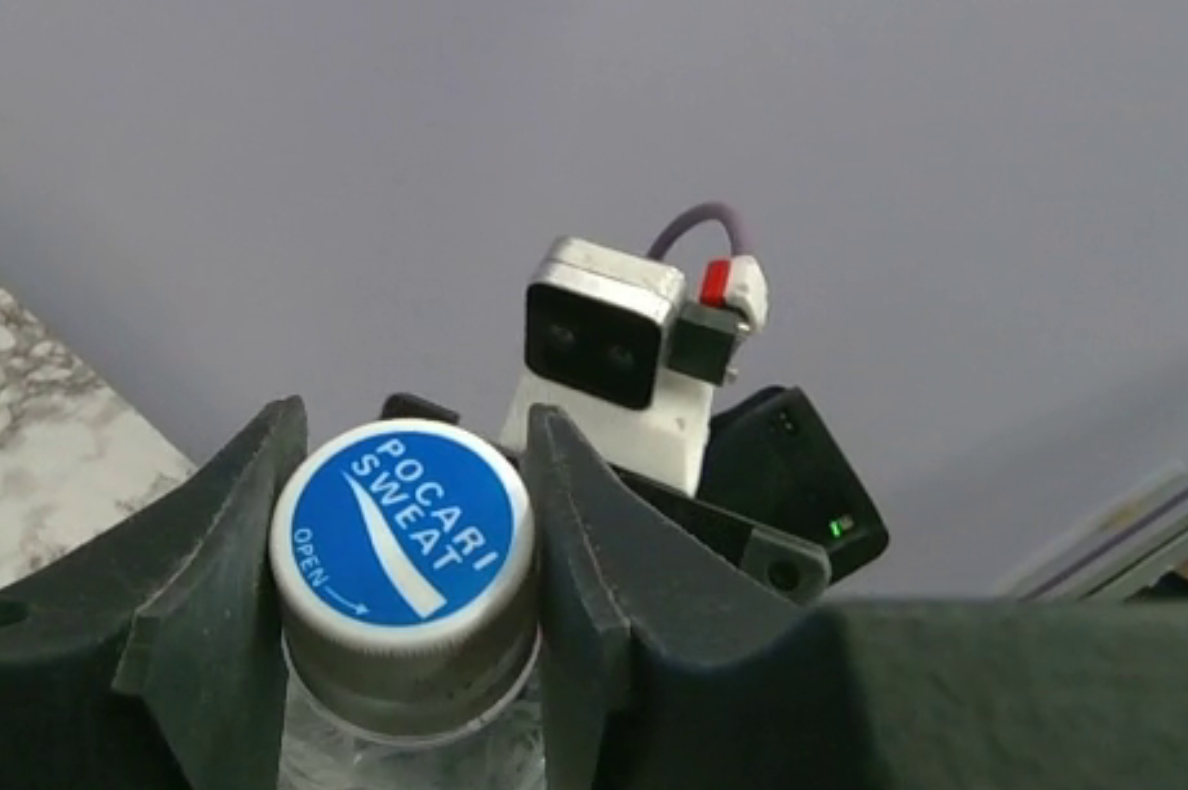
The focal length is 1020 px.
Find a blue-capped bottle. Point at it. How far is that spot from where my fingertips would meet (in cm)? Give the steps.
Where the fingertips would meet: pixel (417, 427), depth ≈ 14.9 cm
Blue-capped bottle: pixel (406, 525), depth ≈ 11.5 cm
Ahead = object depth - fingertip depth = 11.5 - 14.9 = -3.4 cm
Right of the fingertips ≈ 0.0 cm
Down from the fingertips ≈ 0.7 cm
Total distance = sqrt(ahead^2 + right^2 + down^2) = sqrt((-3.4)^2 + 0.0^2 + 0.7^2) = 3.5 cm
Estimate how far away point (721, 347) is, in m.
0.28
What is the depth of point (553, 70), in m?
0.67
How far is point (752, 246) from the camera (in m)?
0.68
